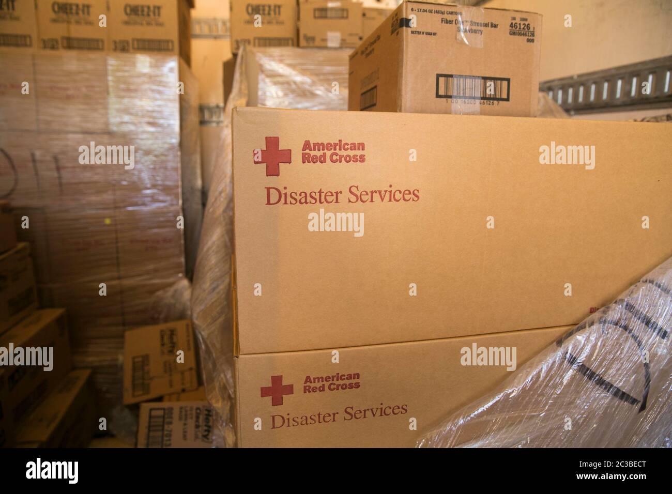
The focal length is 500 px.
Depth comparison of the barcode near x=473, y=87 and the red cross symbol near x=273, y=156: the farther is the barcode.
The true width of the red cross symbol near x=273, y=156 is 55 millimeters.
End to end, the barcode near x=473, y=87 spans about 129 millimeters.
